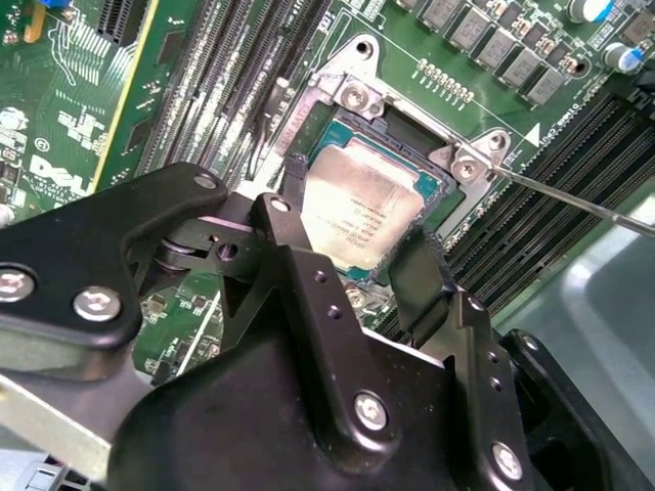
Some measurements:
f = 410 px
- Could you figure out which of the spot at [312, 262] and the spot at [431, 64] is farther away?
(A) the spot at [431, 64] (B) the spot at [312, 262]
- (A)
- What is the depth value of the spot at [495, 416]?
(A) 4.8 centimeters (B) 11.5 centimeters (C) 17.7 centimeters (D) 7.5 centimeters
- (D)
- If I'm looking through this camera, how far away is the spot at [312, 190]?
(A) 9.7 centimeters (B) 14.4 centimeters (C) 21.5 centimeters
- (B)
